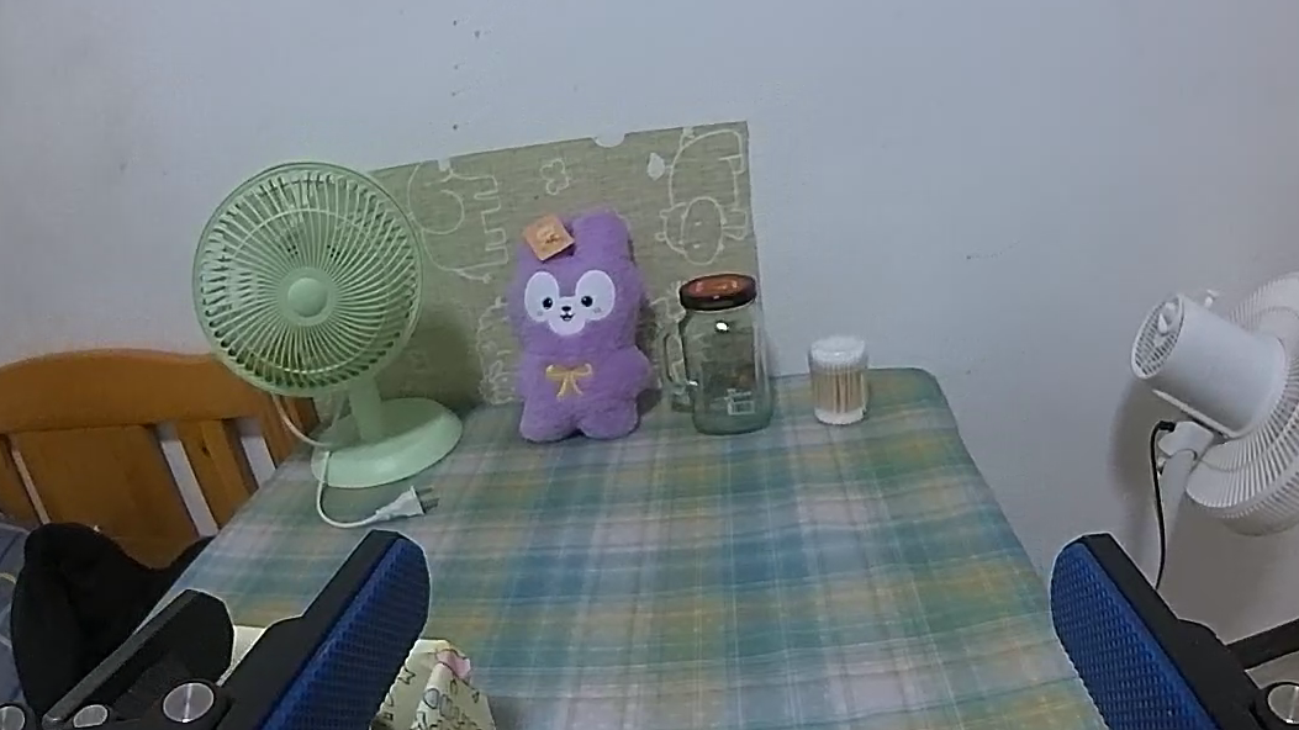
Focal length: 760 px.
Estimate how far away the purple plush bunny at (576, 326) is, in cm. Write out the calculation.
Actual size ≈ 11.8 cm
Edge pixels: (517, 332), (637, 320)
Size in pixels = √((637 − 517)² + (332 − 320)²) = 121 px
Distance from the camera = focal length × actual size / size in pixels = 760 × 11.8 / 121 = 74.1 cm
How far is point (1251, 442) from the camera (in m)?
0.640
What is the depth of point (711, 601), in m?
0.495
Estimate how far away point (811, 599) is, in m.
0.485
